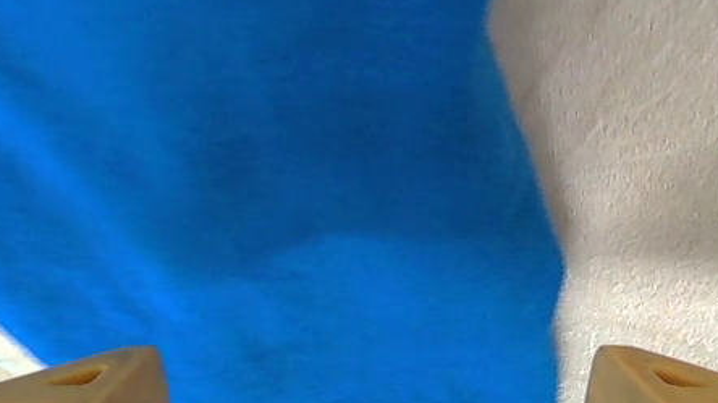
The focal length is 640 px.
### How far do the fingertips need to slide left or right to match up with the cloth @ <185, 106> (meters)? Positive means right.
-0.036

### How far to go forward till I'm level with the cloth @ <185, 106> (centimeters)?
3.9

